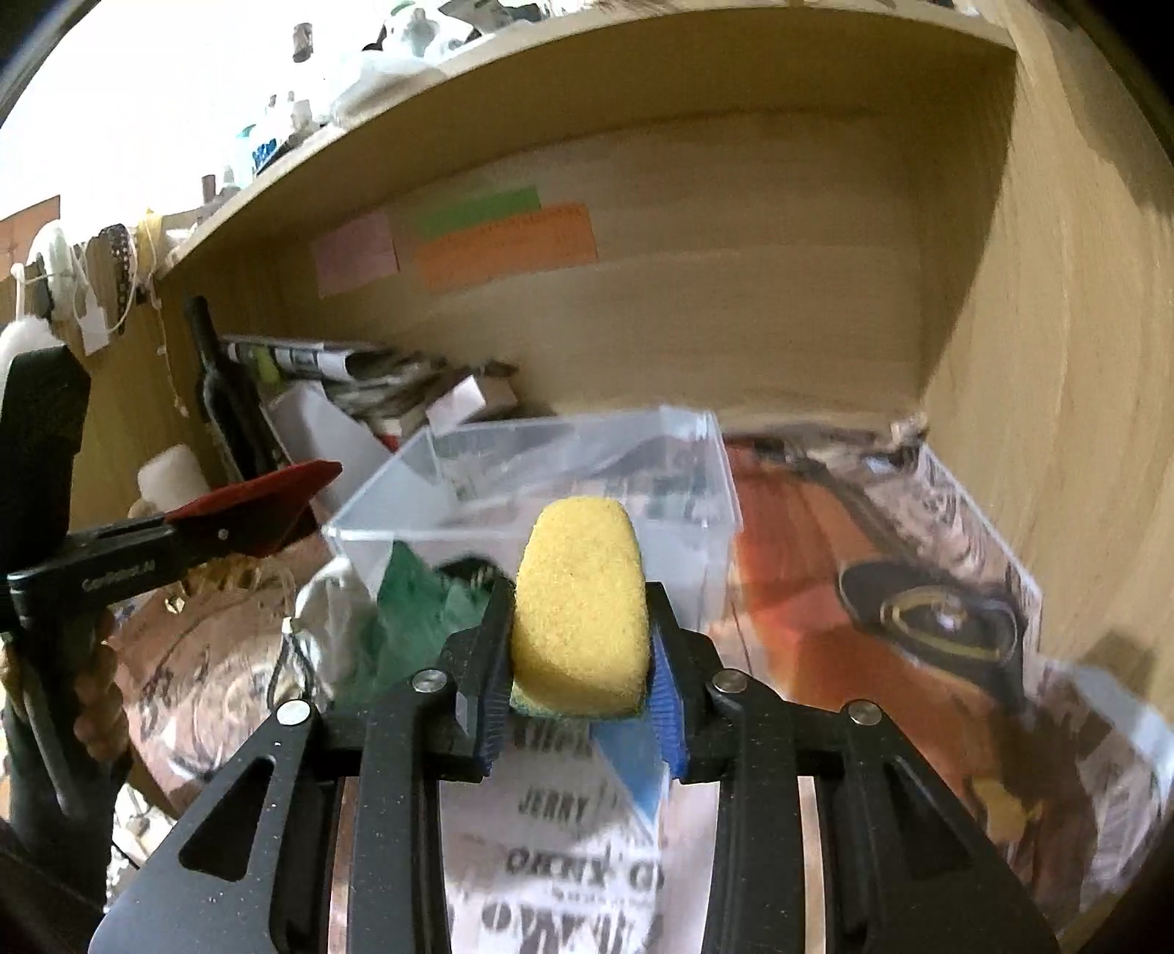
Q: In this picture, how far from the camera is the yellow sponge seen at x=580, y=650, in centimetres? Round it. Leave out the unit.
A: 9
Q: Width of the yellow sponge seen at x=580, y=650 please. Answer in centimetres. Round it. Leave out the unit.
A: 3
